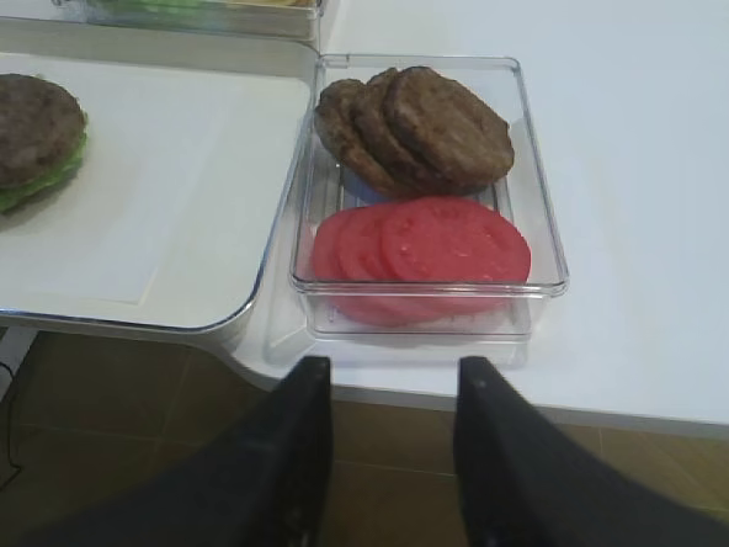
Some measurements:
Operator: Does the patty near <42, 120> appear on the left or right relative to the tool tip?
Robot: left
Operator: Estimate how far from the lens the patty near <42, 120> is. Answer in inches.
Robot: 14.0
